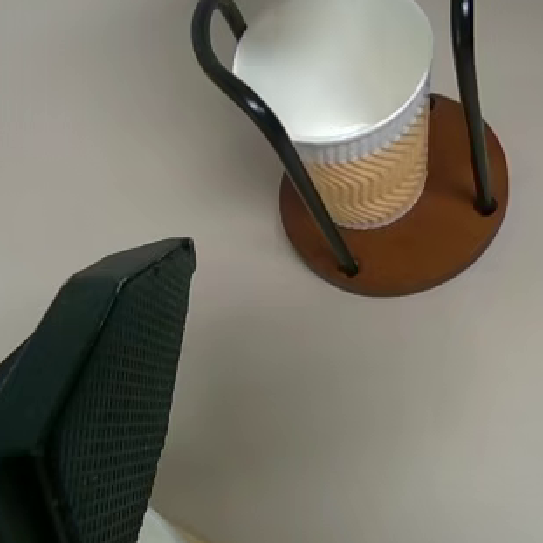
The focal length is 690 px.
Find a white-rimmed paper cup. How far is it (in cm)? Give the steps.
Location: (339, 53)
Endpoints: (293, 140), (432, 47)
Size in pixels = sqrt((432 - 293)**2 + (140 - 47)**2) = 167 px
Real size ~ 5.7 cm
Distance from the camera = focal length * real size / size in pixels = 690 * 5.7 / 167 = 23.6 cm
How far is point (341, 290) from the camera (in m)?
0.301
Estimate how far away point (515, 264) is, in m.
0.290
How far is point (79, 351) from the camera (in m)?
0.068
